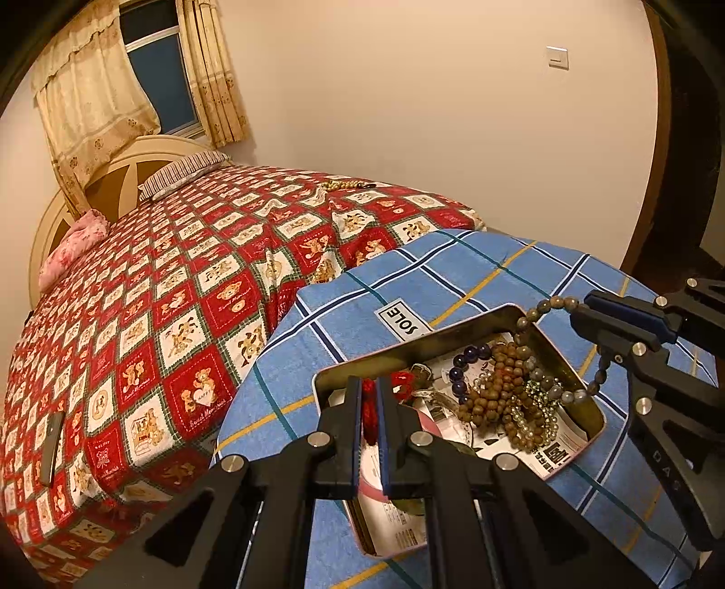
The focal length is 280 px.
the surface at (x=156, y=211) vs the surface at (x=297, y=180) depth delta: 0.26 m
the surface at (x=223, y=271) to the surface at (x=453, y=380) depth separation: 0.18 m
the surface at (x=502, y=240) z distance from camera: 0.34 m
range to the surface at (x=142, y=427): 0.23 m
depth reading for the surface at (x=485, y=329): 0.24 m
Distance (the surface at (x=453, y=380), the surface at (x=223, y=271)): 0.37 m
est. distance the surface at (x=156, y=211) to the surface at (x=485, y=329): 1.42 m
